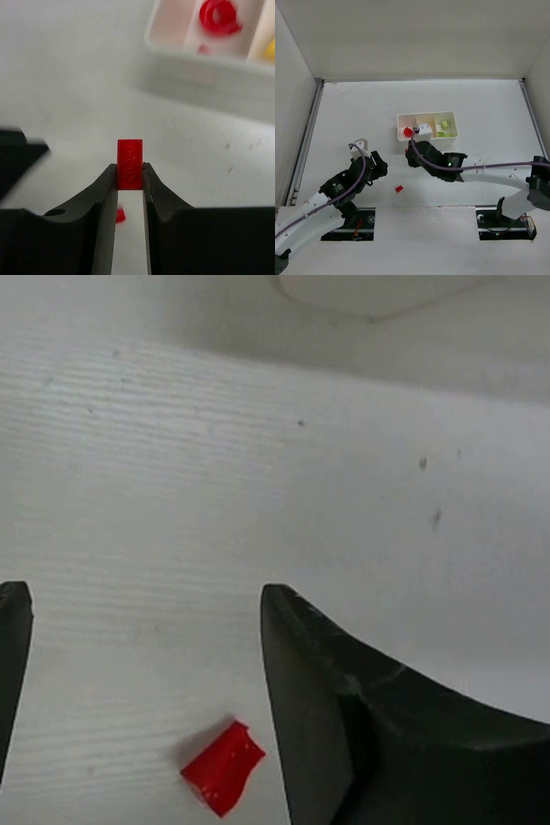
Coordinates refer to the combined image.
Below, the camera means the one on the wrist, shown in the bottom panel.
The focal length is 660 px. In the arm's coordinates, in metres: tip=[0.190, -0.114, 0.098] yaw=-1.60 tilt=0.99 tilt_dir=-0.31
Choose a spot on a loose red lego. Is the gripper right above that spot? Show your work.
Loose red lego: at (220, 763)
Spot straight below the gripper: (56, 578)
Gap right in the image ≈ 0.063 m
Gap up in the image ≈ -0.073 m
Image right, in the arm's axes = (cos(yaw), sin(yaw)) = (cos(-1.60), sin(-1.60)) = (-0.029, -1.000)
Image up, in the arm's axes = (-sin(yaw), cos(yaw)) = (1.000, -0.029)
Move = gap right × image right + gap up × image up = 0.063 × (-0.029, -1.000) + (-0.073) × (1.000, -0.029) = (-0.075, -0.061) m
New position = tip + move = (0.190, -0.114) + (-0.075, -0.061) = (0.115, -0.175) m
Distance to move = √((-0.075)² + (-0.061)²) = 0.097 m
Lined up (within 0.02 m)? 0.097 ≥ 0.02, so no
